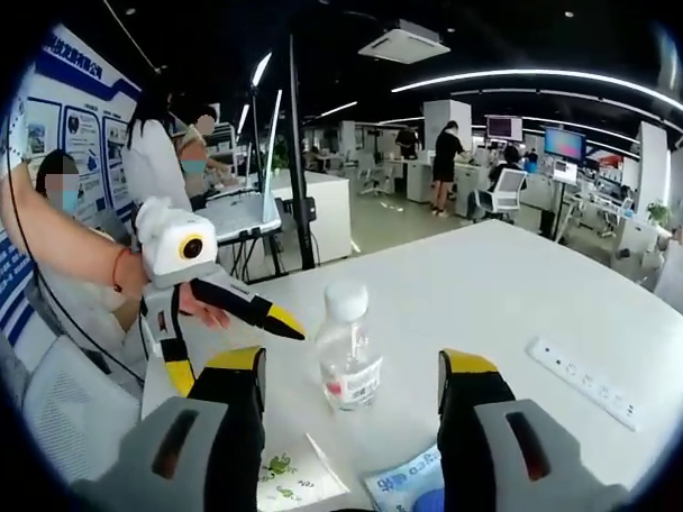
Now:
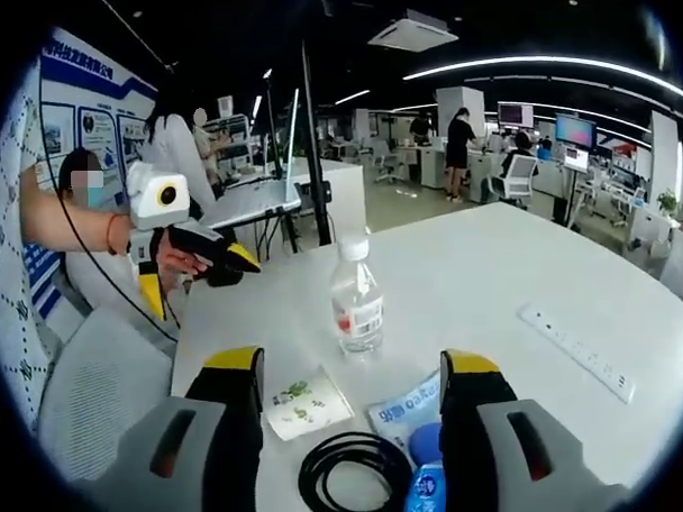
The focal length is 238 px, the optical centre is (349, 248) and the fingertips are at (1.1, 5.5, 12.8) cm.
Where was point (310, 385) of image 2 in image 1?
[295, 462]
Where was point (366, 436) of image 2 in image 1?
out of view
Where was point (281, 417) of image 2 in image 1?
[263, 494]
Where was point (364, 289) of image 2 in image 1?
[358, 354]
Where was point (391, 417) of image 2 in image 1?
[391, 485]
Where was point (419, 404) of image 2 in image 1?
[423, 469]
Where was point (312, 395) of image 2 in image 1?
[298, 475]
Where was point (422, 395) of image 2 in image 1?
[427, 460]
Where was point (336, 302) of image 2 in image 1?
[325, 368]
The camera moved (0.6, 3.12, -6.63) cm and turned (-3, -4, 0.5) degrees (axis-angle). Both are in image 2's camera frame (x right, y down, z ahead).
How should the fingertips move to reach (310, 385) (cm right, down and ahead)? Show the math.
In image 1: (295, 462)
Lens distortion: too large to triangulate
Depth ≈ 21.1 cm
Right of the camera ≈ -4.0 cm
Down from the camera ≈ 14.0 cm
Offset = (right, down, depth) - fingertips = (-4.0, 14.0, 21.1) - (1.1, 5.5, 12.8) = (-5.1, 8.5, 8.3) cm
Is that point where the fingertips would close? no
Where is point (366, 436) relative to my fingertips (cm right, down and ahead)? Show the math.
In image 1: out of view, so can't triangulate
Depth ≈ 17.6 cm
Right of the camera ≈ 1.6 cm
Down from the camera ≈ 18.2 cm
Offset = (right, down, depth) - fingertips = (1.6, 18.2, 17.6) - (1.1, 5.5, 12.8) = (0.5, 12.7, 4.8) cm
Is that point where the fingertips would close? no
